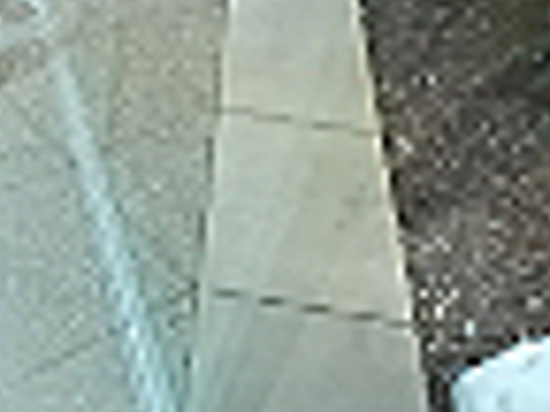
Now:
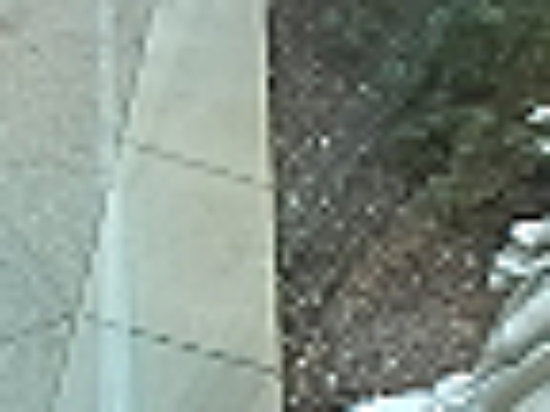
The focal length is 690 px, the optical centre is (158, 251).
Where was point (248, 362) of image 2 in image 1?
[377, 317]
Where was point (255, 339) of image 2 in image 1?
[385, 293]
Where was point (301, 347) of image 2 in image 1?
[433, 295]
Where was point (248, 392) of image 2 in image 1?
[383, 349]
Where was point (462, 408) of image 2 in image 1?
out of view
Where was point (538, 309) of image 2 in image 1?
out of view
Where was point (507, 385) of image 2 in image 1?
out of view
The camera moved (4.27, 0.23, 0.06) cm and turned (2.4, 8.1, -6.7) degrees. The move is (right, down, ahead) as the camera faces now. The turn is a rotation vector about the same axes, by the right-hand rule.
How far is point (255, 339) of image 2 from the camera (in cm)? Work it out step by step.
Match in image 1: (385, 293)
Lens distortion: small
Without the rotation = (385, 293) rotated by (-2.4, -8.1, 6.7) degrees = (274, 340)
Parallax in x = 274 - 255 = 19 px
Pixels from centre = 274 - 158 = 116 px
Depth = (focal length * move right - pixels from centre * move ahead) / parallax = (690 * 4.27 - 116 * 0.06) / 19 = (2946.3 - 6.96) / 19 = 2939.34 / 19 = 154.7 cm
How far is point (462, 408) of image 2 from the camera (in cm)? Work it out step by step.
Match in image 1: out of view, so can't triangulate
Estimated depth ~ 118.0 cm
